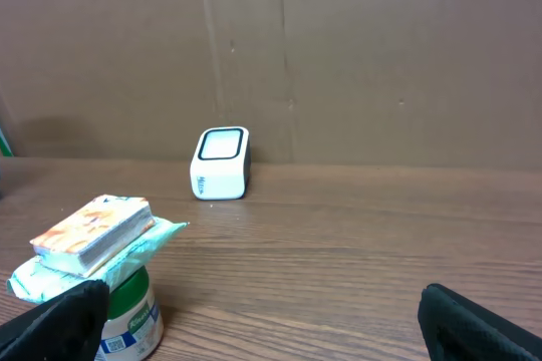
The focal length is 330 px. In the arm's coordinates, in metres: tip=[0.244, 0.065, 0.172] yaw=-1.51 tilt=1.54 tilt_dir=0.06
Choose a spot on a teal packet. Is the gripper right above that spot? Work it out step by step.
Teal packet: pixel (37, 282)
Where the gripper would land: below the image
Offset right in the image ≈ -0.173 m
Offset up in the image ≈ 0.106 m
Image right, in the arm's axes = (cos(yaw), sin(yaw)) = (cos(-1.51), sin(-1.51)) = (0.061, -0.998)
Image up, in the arm's axes = (-sin(yaw), cos(yaw)) = (0.998, 0.061)
Move = offset right * image right + offset up * image up = -0.173 * (0.061, -0.998) + 0.106 * (0.998, 0.061) = (0.095, 0.179) m
New position = tip + move = (0.244, 0.065) + (0.095, 0.179) = (0.339, 0.244) m
Length of the move = sqrt(0.095^2 + 0.179^2) = 0.203 m
Lined up (within 0.02 m)? 0.203 >= 0.02, so no
